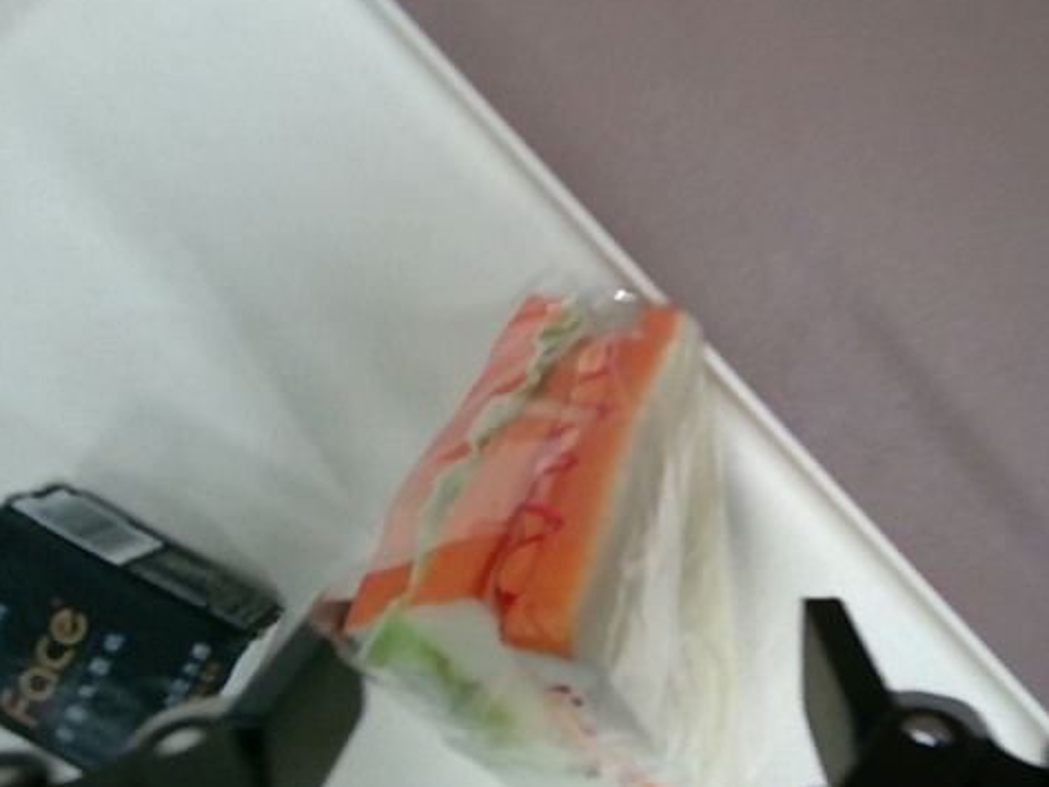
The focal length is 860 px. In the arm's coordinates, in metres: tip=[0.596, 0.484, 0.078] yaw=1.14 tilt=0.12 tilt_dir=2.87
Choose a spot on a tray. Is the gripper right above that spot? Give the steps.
Tray: pixel (236, 231)
Spot straight below the gripper: (588, 615)
Gap right in the picture ≈ -0.106 m
Gap up in the picture ≈ 0.079 m
Picture right, in the arm's axes = (cos(yaw), sin(yaw)) = (cos(1.14), sin(1.14)) = (0.418, 0.909)
Picture up, in the arm's axes = (-sin(yaw), cos(yaw)) = (-0.909, 0.418)
Move = gap right · picture right + gap up · picture up = -0.106 · (0.418, 0.909) + 0.079 · (-0.909, 0.418) = (-0.116, -0.063) m
Goal = tip + move = (0.596, 0.484) + (-0.116, -0.063) = (0.480, 0.421) m
Length of the move = √((-0.116)² + (-0.063)²) = 0.132 m
Lined up (within 0.02 m)? 0.132 ≥ 0.02, so no
